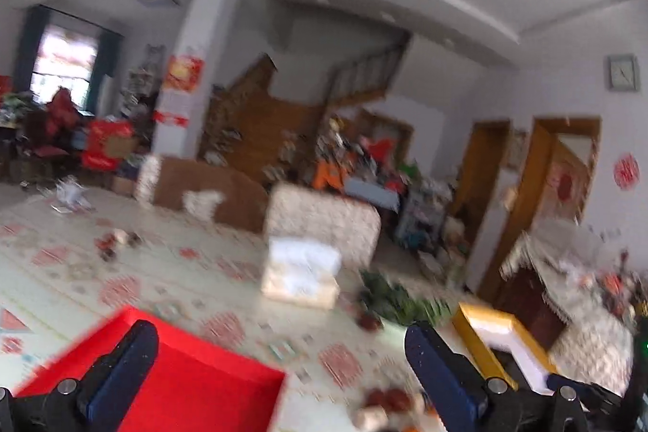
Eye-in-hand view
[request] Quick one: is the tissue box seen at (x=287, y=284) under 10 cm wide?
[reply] Yes
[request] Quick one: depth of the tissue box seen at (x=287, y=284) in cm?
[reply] 53.1 cm, roughly.
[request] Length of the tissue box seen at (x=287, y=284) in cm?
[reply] Maybe 14.8 cm.
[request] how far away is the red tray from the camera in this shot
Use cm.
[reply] About 26.7 cm from the camera.
